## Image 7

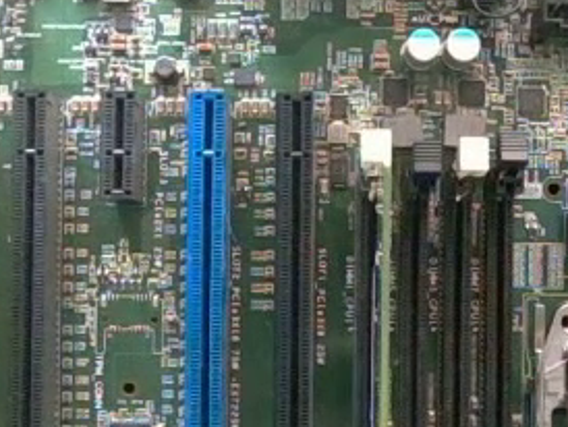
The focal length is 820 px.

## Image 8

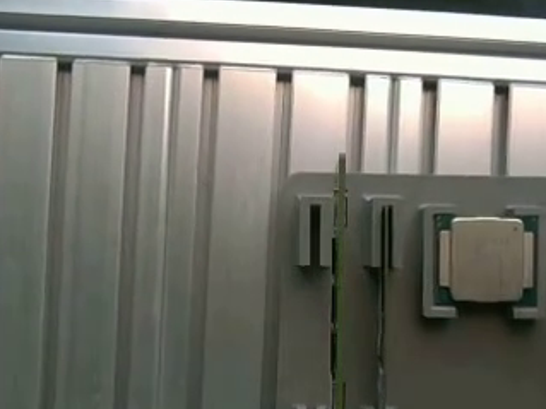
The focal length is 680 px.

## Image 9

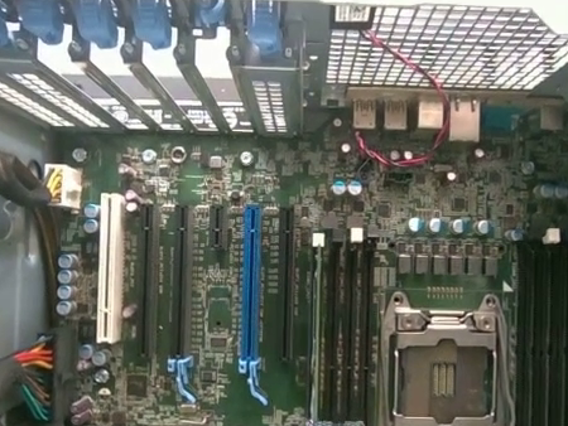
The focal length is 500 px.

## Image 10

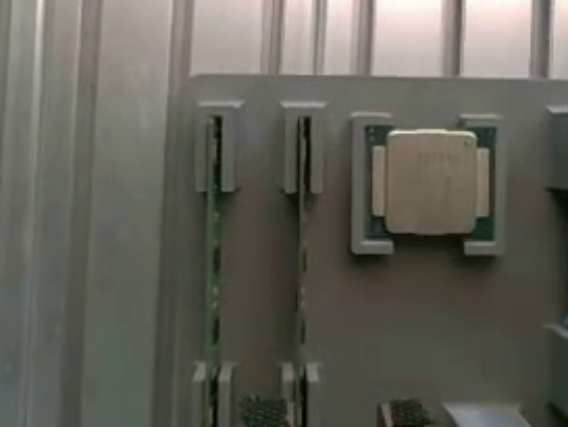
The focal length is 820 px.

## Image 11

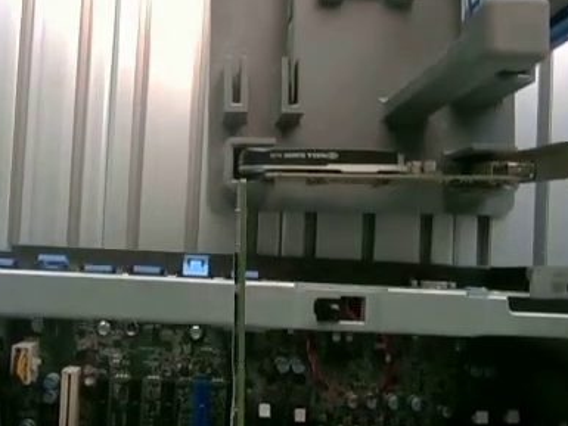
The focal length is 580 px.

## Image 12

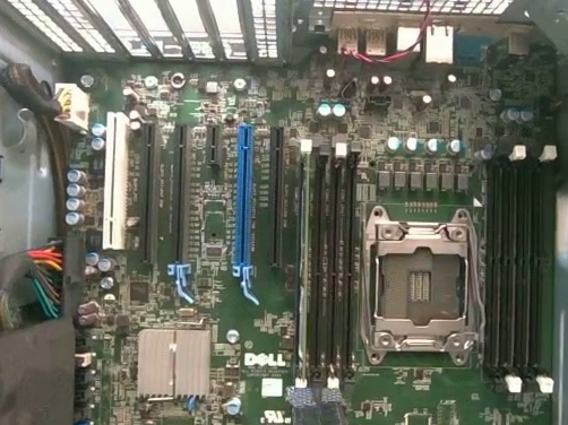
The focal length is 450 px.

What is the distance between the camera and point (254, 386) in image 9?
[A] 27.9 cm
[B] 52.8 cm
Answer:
A
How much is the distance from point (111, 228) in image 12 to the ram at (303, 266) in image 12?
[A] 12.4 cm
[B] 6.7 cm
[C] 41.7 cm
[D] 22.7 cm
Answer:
A
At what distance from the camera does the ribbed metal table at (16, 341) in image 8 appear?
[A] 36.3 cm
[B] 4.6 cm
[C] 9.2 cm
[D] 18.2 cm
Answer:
A
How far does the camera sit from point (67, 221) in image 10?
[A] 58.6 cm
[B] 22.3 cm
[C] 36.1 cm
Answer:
C
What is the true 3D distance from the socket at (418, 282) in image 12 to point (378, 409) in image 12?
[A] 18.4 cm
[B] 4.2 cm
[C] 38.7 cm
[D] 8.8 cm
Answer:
D
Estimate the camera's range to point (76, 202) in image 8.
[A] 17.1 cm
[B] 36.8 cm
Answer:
B
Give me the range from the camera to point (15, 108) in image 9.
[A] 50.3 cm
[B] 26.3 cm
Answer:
B
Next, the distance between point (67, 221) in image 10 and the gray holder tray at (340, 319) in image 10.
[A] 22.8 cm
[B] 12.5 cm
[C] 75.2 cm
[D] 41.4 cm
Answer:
B
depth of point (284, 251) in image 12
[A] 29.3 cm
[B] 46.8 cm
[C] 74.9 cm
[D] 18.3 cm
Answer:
A
